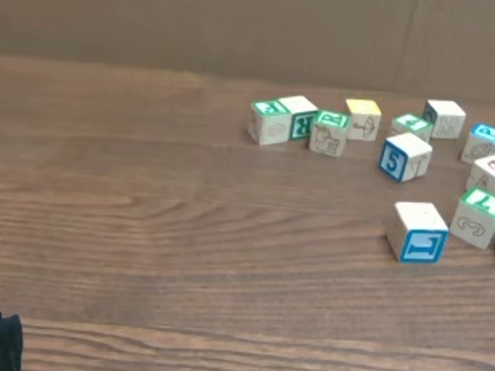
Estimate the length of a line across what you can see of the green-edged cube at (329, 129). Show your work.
True size ≈ 3.7 cm
Edges: (324, 152), (334, 113)
Size in pixels = √((334 - 324)² + (152 - 113)²) = 40 px
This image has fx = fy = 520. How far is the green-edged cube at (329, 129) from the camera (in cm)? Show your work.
Depth = focal length · true size / size in pixels = 520 · 3.7 / 40 = 48.1 cm
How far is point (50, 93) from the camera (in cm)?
53.1
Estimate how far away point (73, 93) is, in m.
0.536
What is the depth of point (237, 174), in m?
0.441
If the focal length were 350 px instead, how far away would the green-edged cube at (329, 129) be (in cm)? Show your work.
Depth = focal length · true size / size in pixels = 350 · 3.7 / 40 = 32.4 cm
